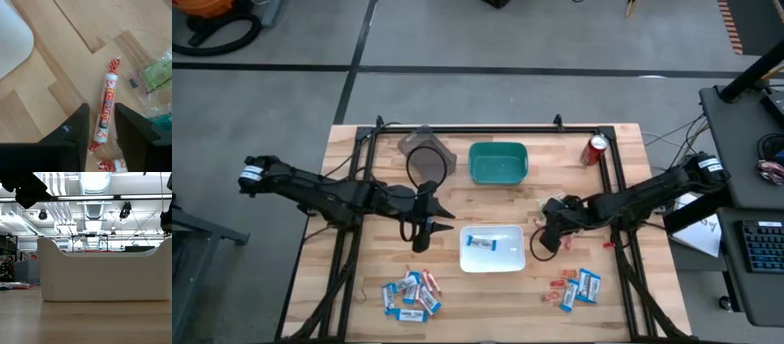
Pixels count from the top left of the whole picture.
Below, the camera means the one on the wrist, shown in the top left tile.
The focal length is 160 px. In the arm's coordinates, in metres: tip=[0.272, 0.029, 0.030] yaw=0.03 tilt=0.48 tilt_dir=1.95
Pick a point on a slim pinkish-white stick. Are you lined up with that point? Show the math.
Slim pinkish-white stick: pixel (107, 112)
Where the gripper would land: (108, 108)
Error right in the image ≈ -0.001 m
Error up in the image ≈ -0.003 m
Image right, in the arm's axes = (cos(yaw), sin(yaw)) = (cos(0.03), sin(0.03)) = (1.000, 0.030)
Image up, in the arm's axes = (-sin(yaw), cos(yaw)) = (-0.030, 1.000)
Move = error right × image right + error up × image up = -0.001 × (1.000, 0.030) + (-0.003) × (-0.030, 1.000) = (-0.001, -0.003) m
New position = tip + move = (0.272, 0.029) + (-0.001, -0.003) = (0.271, 0.026) m
Distance to move = √((-0.001)² + (-0.003)²) = 0.003 m
Lined up (within 0.02 m)? 0.003 < 0.02, so yes
